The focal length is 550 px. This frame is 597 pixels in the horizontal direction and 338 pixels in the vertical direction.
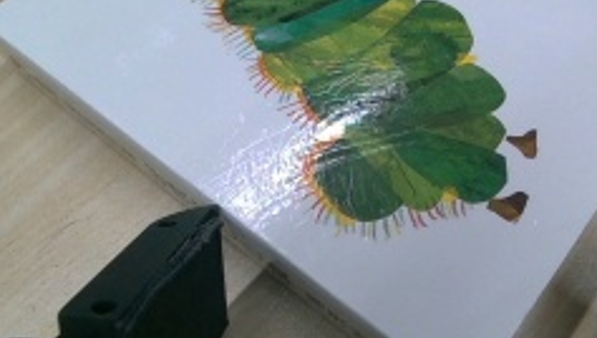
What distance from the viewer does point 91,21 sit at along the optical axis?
0.393 feet

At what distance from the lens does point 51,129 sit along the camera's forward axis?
0.135 metres

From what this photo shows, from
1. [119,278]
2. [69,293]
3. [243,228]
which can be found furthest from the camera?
[69,293]

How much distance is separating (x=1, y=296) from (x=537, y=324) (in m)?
0.105

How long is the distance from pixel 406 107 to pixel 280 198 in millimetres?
29

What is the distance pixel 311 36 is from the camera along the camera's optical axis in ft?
0.369

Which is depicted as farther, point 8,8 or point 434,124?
point 8,8

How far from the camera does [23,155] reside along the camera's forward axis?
132mm

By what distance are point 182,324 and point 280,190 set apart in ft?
0.093

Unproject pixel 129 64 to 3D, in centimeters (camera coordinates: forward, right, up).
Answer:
(11.1, -3.2, 2.0)

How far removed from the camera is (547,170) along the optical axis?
91 mm

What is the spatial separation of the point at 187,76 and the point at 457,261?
0.061 m

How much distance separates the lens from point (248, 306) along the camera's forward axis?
0.106 m

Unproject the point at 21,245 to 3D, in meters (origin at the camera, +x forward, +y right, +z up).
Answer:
(0.119, -0.056, -0.016)

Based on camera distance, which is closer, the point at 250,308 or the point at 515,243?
the point at 515,243

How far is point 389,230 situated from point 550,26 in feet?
0.196

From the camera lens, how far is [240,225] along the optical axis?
0.300ft

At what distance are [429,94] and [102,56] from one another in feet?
0.208

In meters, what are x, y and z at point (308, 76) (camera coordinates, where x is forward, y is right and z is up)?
(0.106, 0.002, 0.017)

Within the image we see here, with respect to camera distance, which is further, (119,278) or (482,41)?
(482,41)

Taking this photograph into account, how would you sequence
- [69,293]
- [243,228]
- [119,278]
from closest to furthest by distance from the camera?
[119,278]
[243,228]
[69,293]

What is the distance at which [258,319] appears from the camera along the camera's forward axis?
4.12 inches

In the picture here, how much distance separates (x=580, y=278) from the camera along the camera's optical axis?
9.9 centimetres
